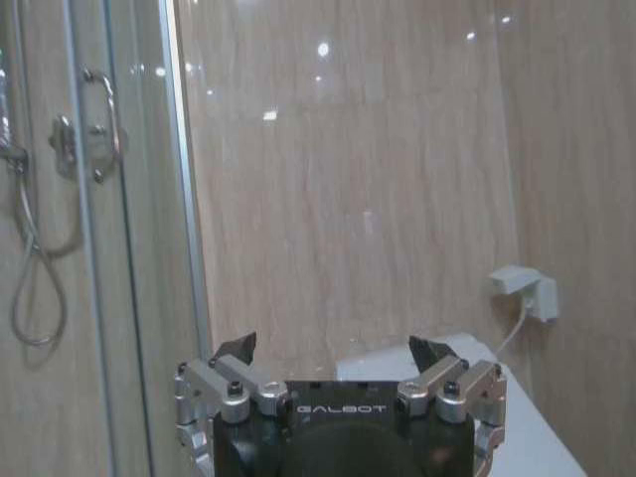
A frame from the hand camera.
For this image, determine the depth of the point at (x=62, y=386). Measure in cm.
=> approx. 96.5 cm
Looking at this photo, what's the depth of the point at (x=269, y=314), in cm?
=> approx. 102.7 cm
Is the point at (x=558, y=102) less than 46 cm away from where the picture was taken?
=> nope
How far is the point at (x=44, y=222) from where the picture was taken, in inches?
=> approx. 38.0 in
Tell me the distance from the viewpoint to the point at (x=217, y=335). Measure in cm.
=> approx. 100.8 cm
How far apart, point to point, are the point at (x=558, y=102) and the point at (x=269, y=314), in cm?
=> approx. 95.6 cm
